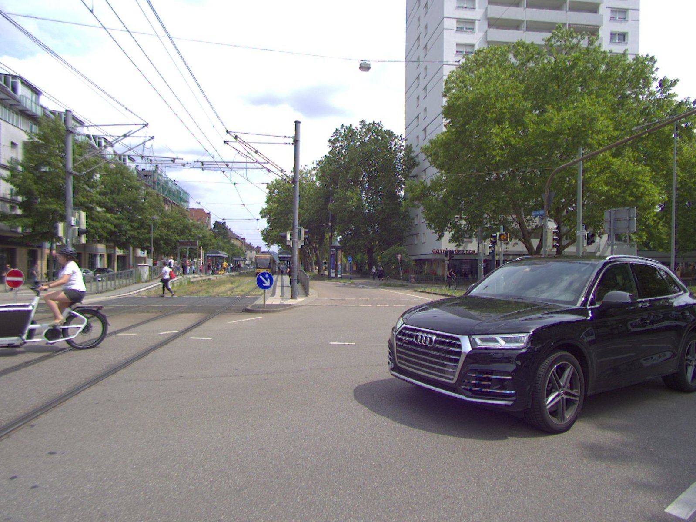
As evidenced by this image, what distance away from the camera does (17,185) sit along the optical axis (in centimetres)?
3248

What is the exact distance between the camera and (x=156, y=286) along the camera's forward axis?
24.2 metres

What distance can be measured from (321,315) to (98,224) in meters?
32.3

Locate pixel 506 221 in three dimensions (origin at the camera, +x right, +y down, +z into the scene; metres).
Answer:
(17.77, -4.30, 49.09)

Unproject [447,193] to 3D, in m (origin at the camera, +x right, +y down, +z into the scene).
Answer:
(8.69, -5.68, 37.76)

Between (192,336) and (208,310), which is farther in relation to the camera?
(208,310)

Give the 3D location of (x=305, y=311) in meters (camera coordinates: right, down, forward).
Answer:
(-1.28, 1.47, 12.93)

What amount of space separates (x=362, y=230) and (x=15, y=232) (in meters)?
38.6

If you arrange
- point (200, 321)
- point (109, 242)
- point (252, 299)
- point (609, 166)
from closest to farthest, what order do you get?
point (200, 321), point (252, 299), point (609, 166), point (109, 242)

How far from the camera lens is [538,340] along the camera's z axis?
13.6ft

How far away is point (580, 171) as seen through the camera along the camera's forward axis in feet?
97.9

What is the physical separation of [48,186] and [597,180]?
41.8 meters

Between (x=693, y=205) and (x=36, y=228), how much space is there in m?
61.3

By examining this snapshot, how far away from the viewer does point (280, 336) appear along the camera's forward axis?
8581 millimetres

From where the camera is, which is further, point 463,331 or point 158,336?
point 158,336

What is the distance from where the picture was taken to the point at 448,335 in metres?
4.36

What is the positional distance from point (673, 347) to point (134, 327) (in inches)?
375

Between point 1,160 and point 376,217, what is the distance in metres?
45.6

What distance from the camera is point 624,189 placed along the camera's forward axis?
29132 millimetres

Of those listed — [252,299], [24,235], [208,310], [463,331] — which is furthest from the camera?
[24,235]

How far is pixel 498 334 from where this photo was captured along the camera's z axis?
4.22m

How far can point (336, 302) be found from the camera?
54.9 feet

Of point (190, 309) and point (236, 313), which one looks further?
point (190, 309)
